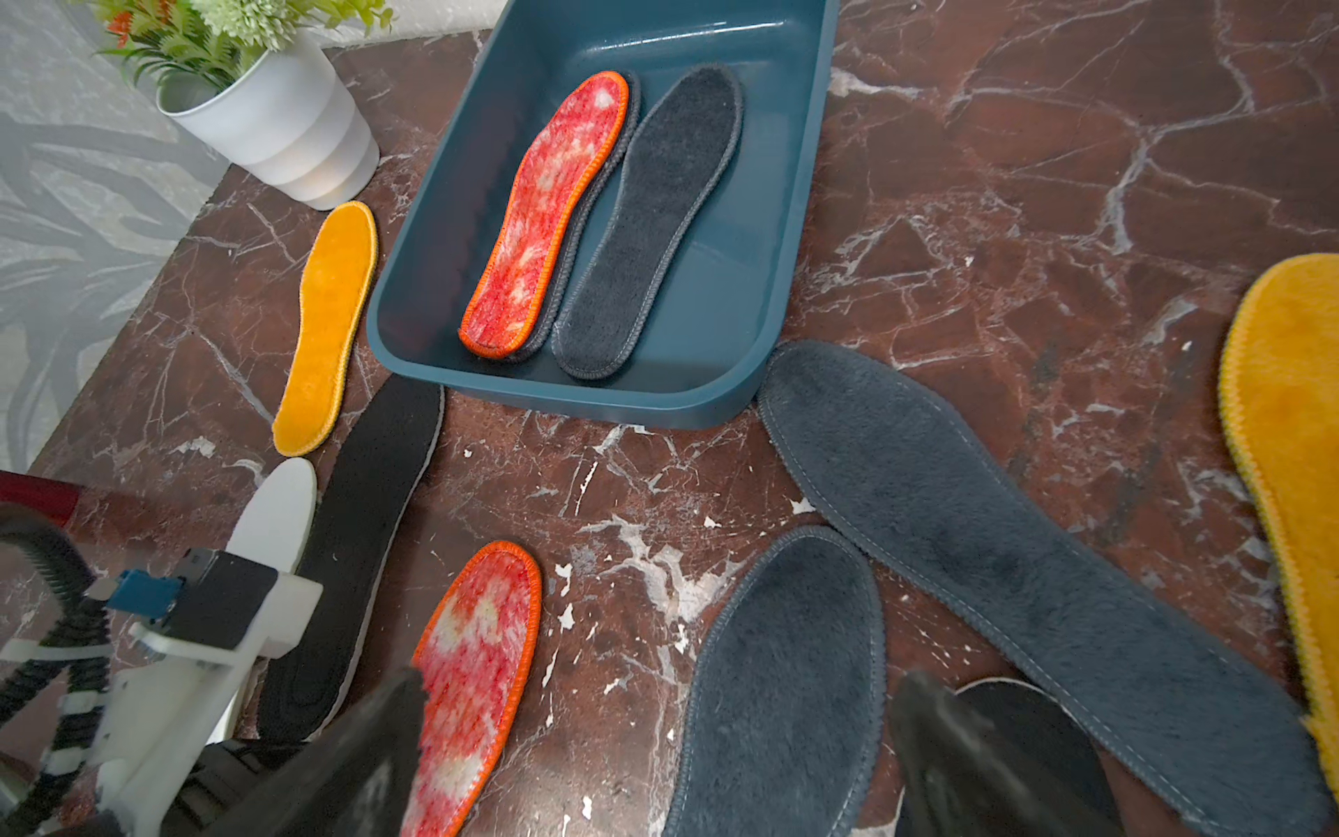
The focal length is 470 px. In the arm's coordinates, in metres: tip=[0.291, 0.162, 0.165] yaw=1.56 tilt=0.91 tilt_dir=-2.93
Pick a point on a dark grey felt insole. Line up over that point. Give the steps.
Dark grey felt insole: at (787, 688)
Spot straight below the gripper: (743, 665)
Gap right in the picture ≈ 0.020 m
Gap up in the picture ≈ -0.009 m
Picture right, in the arm's axes = (cos(yaw), sin(yaw)) = (cos(1.56), sin(1.56)) = (0.011, 1.000)
Picture up, in the arm's axes = (-sin(yaw), cos(yaw)) = (-1.000, 0.011)
Move = gap right × picture right + gap up × picture up = 0.020 × (0.011, 1.000) + (-0.009) × (-1.000, 0.011) = (0.009, 0.020) m
New position = tip + move = (0.291, 0.162) + (0.009, 0.020) = (0.300, 0.182) m
Distance to move = √(0.009² + 0.020²) = 0.022 m
Lined up to begin with (within 0.02 m)? 0.022 ≥ 0.02, so no
